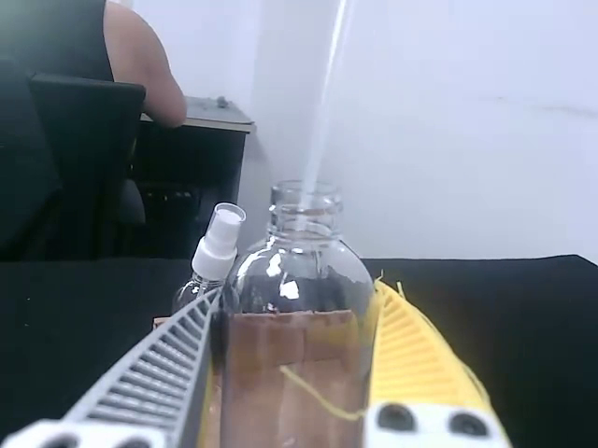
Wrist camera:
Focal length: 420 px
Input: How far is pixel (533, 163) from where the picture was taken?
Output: 29.2 in
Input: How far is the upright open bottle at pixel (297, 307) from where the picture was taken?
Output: 4.1 in
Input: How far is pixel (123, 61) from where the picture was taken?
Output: 25.1 in
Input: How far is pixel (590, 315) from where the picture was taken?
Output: 20.3 in
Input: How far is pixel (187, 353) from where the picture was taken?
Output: 3.8 in
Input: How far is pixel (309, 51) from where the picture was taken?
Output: 53.8 in
